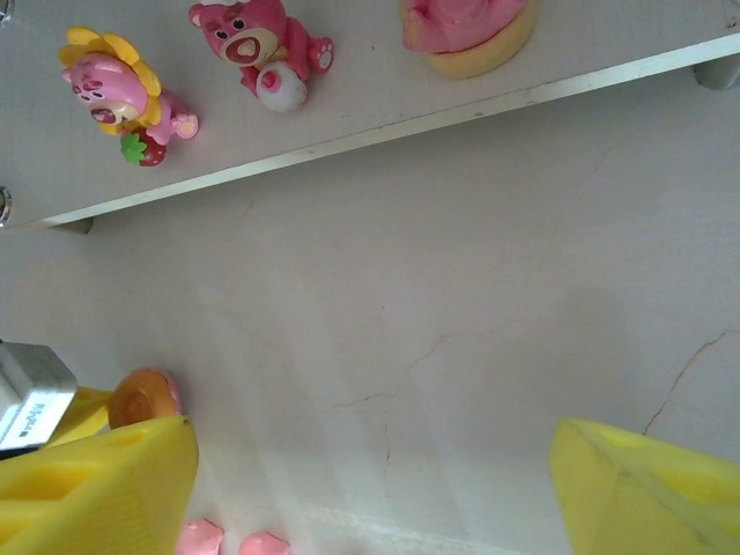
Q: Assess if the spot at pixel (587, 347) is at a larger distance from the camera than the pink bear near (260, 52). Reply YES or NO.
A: YES
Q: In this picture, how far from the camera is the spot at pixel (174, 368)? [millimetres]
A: About 341 millimetres from the camera.
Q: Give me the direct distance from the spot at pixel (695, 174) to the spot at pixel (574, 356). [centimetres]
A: My estimate is 10.1 centimetres.
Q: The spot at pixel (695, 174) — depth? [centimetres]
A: Roughly 20.7 centimetres.
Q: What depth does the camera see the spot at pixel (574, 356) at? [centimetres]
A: It's about 22.4 centimetres away.
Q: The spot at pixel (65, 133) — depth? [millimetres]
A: 310 millimetres, roughly.
